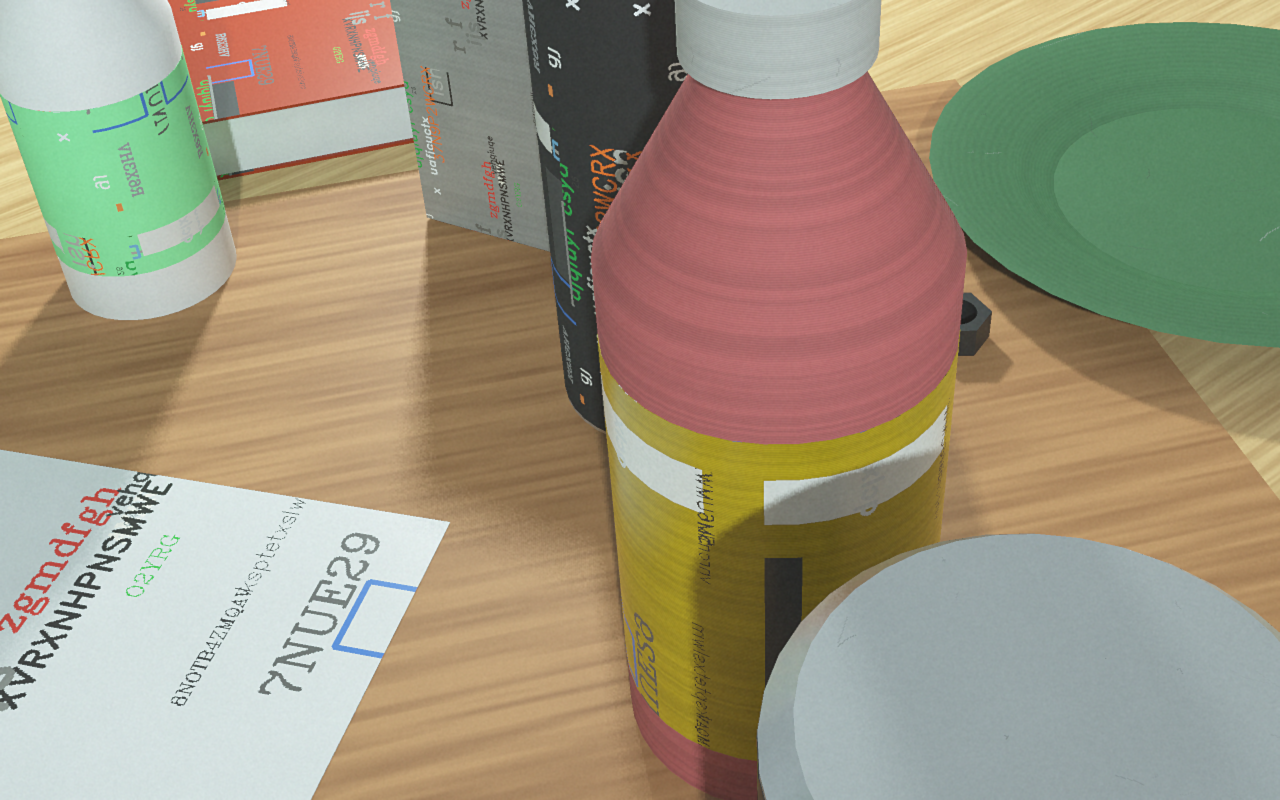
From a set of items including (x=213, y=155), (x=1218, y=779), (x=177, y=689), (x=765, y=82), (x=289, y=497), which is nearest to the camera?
(x=1218, y=779)

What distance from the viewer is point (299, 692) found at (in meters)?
0.34

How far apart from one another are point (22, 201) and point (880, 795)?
1.327 ft

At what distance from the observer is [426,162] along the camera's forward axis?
460 mm

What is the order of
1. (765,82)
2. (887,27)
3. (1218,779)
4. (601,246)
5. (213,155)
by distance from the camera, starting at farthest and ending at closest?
(887,27)
(213,155)
(601,246)
(765,82)
(1218,779)

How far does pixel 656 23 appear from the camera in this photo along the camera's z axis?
1.034ft

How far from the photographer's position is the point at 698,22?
0.23 metres

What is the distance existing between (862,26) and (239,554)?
21.2 cm

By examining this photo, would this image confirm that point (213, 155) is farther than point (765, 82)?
Yes

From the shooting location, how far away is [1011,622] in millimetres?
187

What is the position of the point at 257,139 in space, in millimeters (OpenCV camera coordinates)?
(-118, -80, 496)

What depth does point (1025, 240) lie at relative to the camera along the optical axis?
16.96 inches

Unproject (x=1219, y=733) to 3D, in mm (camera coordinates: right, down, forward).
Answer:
(63, 36, 174)

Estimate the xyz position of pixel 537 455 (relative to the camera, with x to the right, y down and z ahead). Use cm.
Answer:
(-2.5, 1.4, 39.5)

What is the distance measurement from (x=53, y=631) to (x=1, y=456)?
0.218 ft

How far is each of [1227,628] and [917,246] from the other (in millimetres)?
82

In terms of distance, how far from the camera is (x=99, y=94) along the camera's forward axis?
0.40 meters

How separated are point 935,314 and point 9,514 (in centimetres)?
24.6

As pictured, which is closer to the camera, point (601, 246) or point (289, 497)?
point (601, 246)

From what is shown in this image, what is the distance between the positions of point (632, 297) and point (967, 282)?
8.25 inches

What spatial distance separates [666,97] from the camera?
32.6cm

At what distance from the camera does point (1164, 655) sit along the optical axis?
182 mm
